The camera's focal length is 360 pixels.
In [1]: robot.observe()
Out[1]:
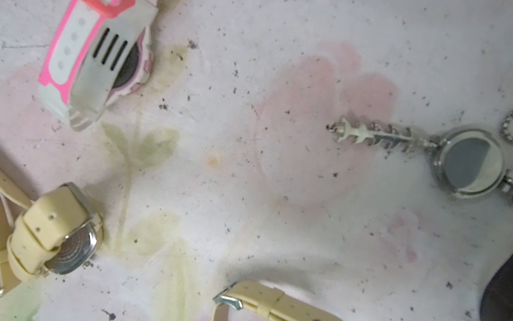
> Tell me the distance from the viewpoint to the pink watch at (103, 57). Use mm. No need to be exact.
146 millimeters
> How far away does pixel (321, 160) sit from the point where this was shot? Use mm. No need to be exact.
156 millimeters
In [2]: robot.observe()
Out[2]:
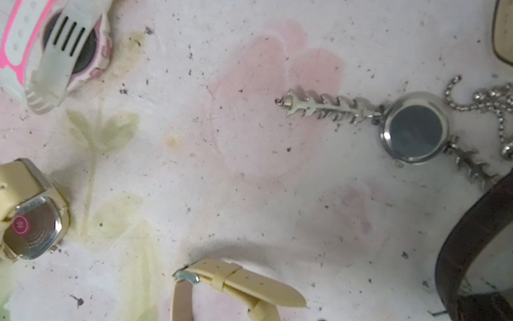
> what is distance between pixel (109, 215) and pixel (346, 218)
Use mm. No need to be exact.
113 millimeters
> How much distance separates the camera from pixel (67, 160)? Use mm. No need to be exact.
171 millimeters
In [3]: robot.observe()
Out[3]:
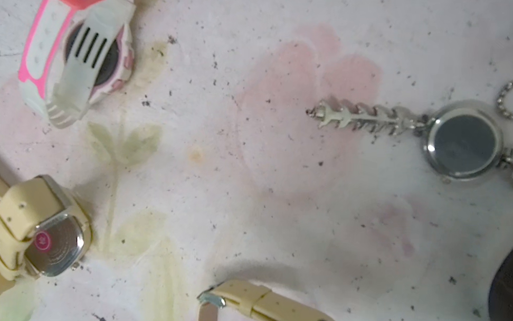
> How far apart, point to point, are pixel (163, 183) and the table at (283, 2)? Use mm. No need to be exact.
90 millimeters
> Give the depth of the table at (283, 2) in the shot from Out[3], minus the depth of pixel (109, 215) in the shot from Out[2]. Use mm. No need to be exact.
-27 millimeters
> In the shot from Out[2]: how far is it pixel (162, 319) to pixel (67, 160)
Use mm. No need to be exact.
87 millimeters
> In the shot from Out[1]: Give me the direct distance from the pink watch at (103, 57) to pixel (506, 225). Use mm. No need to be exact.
180 millimeters
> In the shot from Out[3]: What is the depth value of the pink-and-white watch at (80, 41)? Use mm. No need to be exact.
148 millimeters
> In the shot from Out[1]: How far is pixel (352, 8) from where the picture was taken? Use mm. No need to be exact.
145 millimeters
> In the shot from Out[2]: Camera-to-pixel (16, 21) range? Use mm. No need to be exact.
128 millimeters
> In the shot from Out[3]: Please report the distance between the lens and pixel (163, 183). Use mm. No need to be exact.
161 millimeters
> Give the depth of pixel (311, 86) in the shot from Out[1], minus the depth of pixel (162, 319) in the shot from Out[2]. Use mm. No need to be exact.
-24 millimeters
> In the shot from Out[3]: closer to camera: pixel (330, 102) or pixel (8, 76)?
pixel (330, 102)
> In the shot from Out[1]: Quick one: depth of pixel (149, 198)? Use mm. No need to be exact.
166 millimeters
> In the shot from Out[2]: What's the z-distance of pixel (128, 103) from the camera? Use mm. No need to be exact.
165 millimeters
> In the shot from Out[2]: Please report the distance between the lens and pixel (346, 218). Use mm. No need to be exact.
160 millimeters
